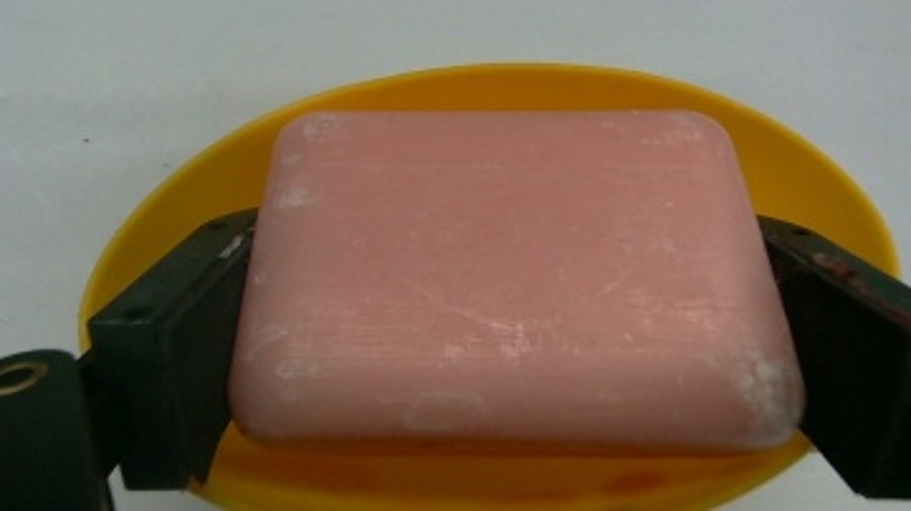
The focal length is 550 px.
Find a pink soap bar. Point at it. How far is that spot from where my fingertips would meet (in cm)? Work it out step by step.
Where the fingertips would meet: at (489, 244), depth ≈ 11.4 cm
Pink soap bar: at (512, 289), depth ≈ 7.0 cm
Forward = object depth - fingertip depth = 7.0 - 11.4 = -4.4 cm
Right of the fingertips ≈ -0.1 cm
Down from the fingertips ≈ 0.3 cm
Distance = √(forward² + right² + down²) = √((-4.4)² + (-0.1)² + 0.3²) = 4.4 cm
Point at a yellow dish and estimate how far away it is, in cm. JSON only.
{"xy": [788, 188], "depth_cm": 9.9}
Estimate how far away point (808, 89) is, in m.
0.169
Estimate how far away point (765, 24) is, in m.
0.177
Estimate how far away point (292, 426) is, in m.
0.066
